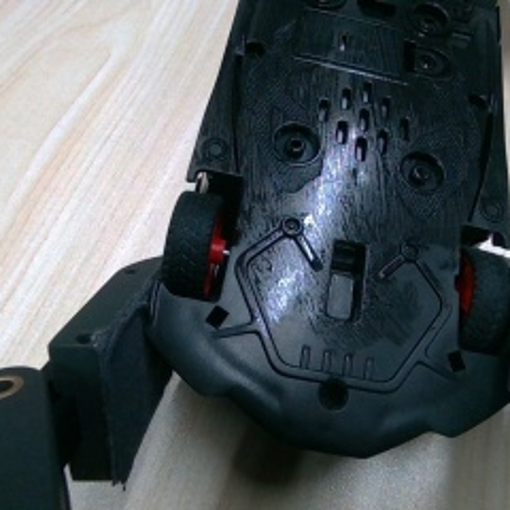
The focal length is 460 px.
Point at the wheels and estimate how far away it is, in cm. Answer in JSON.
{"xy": [485, 300], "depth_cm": 7.9}
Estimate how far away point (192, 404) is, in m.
0.10
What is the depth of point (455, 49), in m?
0.10
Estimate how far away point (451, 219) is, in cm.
8.4
